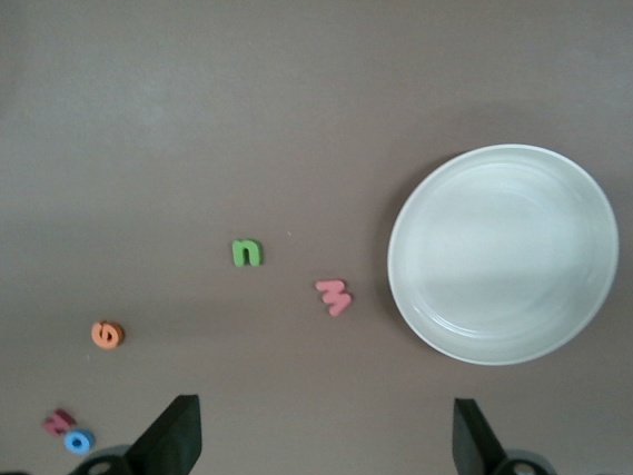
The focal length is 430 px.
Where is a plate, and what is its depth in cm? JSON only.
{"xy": [503, 248], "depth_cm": 39.0}
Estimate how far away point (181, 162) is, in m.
0.377
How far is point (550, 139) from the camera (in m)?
0.371
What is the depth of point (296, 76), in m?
0.359
